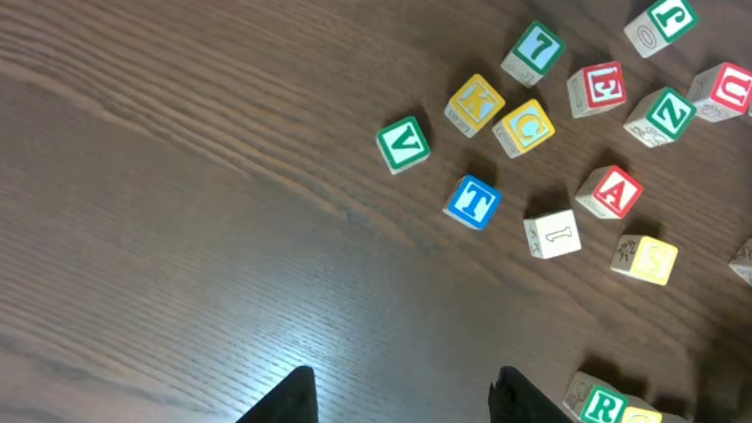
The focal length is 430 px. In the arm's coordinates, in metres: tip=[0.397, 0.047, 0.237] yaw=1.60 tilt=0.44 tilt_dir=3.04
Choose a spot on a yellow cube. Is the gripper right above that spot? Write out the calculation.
Yellow cube: pixel (523, 130)
Going straight down, the gripper lands at: (380, 277)
Error right in the picture ≈ 0.101 m
Error up in the picture ≈ 0.109 m
Picture right, in the arm's axes = (cos(yaw), sin(yaw)) = (cos(1.60), sin(1.60)) = (-0.029, 1.000)
Picture up, in the arm's axes = (-sin(yaw), cos(yaw)) = (-1.000, -0.029)
Move = error right × picture right + error up × picture up = 0.101 × (-0.029, 1.000) + 0.109 × (-1.000, -0.029) = (-0.112, 0.098) m
Goal = tip + move = (0.397, 0.047) + (-0.112, 0.098) = (0.285, 0.145) m
Distance to move = √((-0.112)² + 0.098²) = 0.149 m
Lined up (within 0.02 m)? 0.149 ≥ 0.02, so no
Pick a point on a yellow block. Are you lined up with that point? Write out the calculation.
Yellow block: pixel (653, 265)
Going straight down, the gripper lands at: (380, 277)
Error right in the picture ≈ 0.200 m
Error up in the picture ≈ 0.012 m
Picture right, in the arm's axes = (cos(yaw), sin(yaw)) = (cos(1.60), sin(1.60)) = (-0.029, 1.000)
Picture up, in the arm's axes = (-sin(yaw), cos(yaw)) = (-1.000, -0.029)
Move = error right × picture right + error up × picture up = 0.200 × (-0.029, 1.000) + 0.012 × (-1.000, -0.029) = (-0.018, 0.200) m
Goal = tip + move = (0.397, 0.047) + (-0.018, 0.200) = (0.379, 0.247) m
Distance to move = √((-0.018)² + 0.200²) = 0.201 m
Lined up (within 0.02 m)? 0.201 ≥ 0.02, so no
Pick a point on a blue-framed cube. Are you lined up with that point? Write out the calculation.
Blue-framed cube: pixel (475, 198)
Going straight down, the gripper lands at: (380, 277)
Error right in the picture ≈ 0.068 m
Error up in the picture ≈ 0.060 m
Picture right, in the arm's axes = (cos(yaw), sin(yaw)) = (cos(1.60), sin(1.60)) = (-0.029, 1.000)
Picture up, in the arm's axes = (-sin(yaw), cos(yaw)) = (-1.000, -0.029)
Move = error right × picture right + error up × picture up = 0.068 × (-0.029, 1.000) + 0.060 × (-1.000, -0.029) = (-0.062, 0.066) m
Goal = tip + move = (0.397, 0.047) + (-0.062, 0.066) = (0.335, 0.113) m
Distance to move = √((-0.062)² + 0.066²) = 0.091 m
Lined up (within 0.02 m)? 0.091 ≥ 0.02, so no
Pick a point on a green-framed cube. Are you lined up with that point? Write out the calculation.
Green-framed cube: pixel (402, 141)
Going straight down, the gripper lands at: (380, 277)
Error right in the picture ≈ 0.015 m
Error up in the picture ≈ 0.100 m
Picture right, in the arm's axes = (cos(yaw), sin(yaw)) = (cos(1.60), sin(1.60)) = (-0.029, 1.000)
Picture up, in the arm's axes = (-sin(yaw), cos(yaw)) = (-1.000, -0.029)
Move = error right × picture right + error up × picture up = 0.015 × (-0.029, 1.000) + 0.100 × (-1.000, -0.029) = (-0.100, 0.012) m
Goal = tip + move = (0.397, 0.047) + (-0.100, 0.012) = (0.297, 0.059) m
Distance to move = √((-0.100)² + 0.012²) = 0.101 m
Lined up (within 0.02 m)? 0.101 ≥ 0.02, so no
